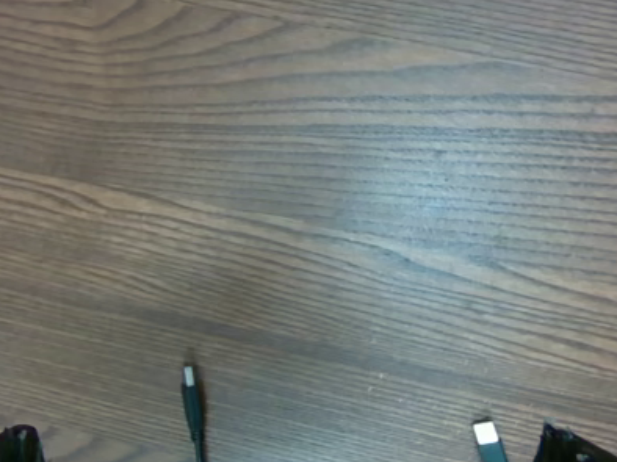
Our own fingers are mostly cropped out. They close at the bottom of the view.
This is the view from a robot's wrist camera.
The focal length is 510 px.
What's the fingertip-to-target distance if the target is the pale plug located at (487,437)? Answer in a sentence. Measured at the fingertips, my distance to the pale plug located at (487,437) is 26.1 cm.
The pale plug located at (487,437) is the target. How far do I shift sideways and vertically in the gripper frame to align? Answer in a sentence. To center the pale plug located at (487,437) on the tool axis, the gripper moves 12.1 cm right and 15.8 cm down.
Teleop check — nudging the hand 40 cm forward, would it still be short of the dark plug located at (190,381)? no
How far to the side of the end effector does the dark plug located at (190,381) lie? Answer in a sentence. With respect to the gripper tips, the lateral displacement of the dark plug located at (190,381) is 6.6 cm left.
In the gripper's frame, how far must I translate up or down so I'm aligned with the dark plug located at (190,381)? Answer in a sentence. The up/down move of the end effector in its own frame that lines it up with the dark plug located at (190,381) is 13.1 cm down.
